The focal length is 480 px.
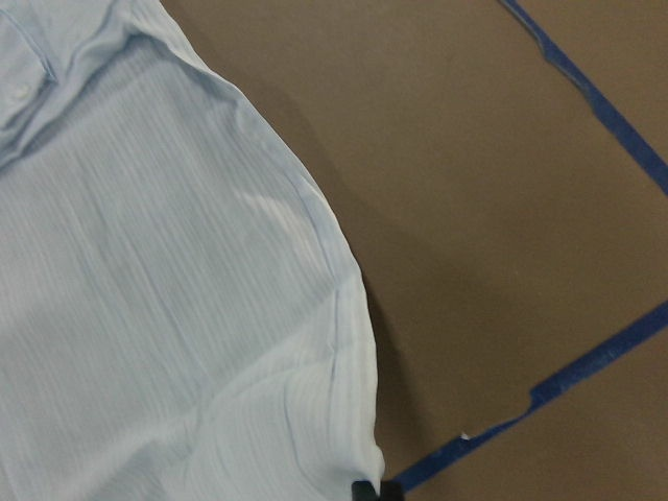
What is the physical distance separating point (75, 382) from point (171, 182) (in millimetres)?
147

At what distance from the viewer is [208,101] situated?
1.044 feet

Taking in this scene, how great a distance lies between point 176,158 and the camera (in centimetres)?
31.9

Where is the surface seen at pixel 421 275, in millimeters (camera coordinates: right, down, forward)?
(49, 15, 273)

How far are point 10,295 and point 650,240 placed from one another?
1.325 ft

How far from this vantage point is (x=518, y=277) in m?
0.259

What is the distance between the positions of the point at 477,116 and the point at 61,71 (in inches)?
11.84

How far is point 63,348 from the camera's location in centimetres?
32.5

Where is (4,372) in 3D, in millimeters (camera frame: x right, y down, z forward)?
(-230, 86, 335)

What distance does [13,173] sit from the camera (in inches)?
14.02

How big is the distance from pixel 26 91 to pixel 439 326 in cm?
34.7

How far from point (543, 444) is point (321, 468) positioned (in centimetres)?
11.8

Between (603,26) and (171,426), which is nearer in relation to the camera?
(603,26)

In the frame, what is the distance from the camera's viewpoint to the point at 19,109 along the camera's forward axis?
14.31 inches

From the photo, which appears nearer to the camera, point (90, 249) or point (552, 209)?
point (552, 209)

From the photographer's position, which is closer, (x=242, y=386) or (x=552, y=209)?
(x=552, y=209)

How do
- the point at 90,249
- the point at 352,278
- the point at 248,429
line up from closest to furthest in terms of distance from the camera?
the point at 248,429 < the point at 352,278 < the point at 90,249

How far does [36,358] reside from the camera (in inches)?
12.98

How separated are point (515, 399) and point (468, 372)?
0.088 feet

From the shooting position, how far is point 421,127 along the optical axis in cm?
28.3

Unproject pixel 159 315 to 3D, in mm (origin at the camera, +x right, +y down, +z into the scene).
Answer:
(-112, 43, 307)

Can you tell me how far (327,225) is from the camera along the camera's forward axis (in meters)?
0.284

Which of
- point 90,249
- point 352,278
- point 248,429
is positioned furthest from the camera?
point 90,249
